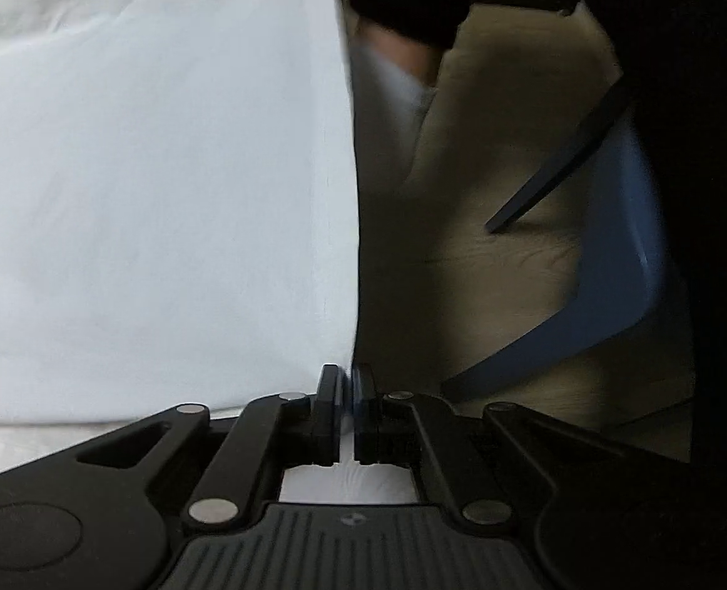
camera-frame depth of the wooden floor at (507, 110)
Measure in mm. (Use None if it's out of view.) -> Depth: 844 mm.
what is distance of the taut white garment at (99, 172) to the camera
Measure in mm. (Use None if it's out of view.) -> Somewhere near 208 mm.
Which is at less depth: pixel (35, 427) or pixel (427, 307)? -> Pretty sure it's pixel (35, 427).
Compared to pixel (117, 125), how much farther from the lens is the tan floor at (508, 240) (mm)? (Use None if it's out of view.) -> By about 560 mm.
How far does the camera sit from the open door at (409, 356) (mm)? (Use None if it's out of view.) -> None
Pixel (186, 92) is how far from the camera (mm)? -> 223 mm from the camera.
